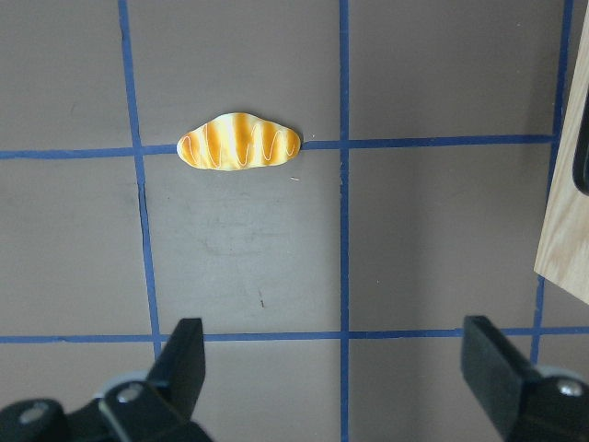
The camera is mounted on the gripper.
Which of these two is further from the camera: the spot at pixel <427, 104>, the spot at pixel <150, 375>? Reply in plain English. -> Seen from the camera, of the spot at pixel <427, 104> and the spot at pixel <150, 375> the further one is the spot at pixel <427, 104>.
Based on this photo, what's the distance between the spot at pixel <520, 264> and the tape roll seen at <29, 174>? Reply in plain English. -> I can't answer that: there isn't a tape roll in the photo.
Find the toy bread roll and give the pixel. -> <240, 144>
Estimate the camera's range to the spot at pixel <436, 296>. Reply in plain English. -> The spot at pixel <436, 296> is at a depth of 53.7 centimetres.
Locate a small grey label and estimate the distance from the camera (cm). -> I don't see any small grey label in this image.
